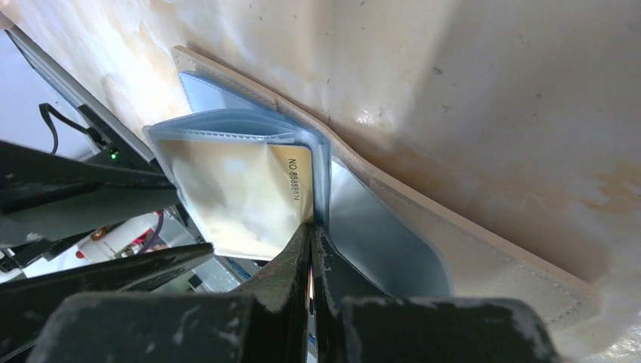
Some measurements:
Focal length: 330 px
Input: The gripper needs to line up with the gold credit card near 243,181; what side-to-side move does that take?
Output: 1.0 inches to the left
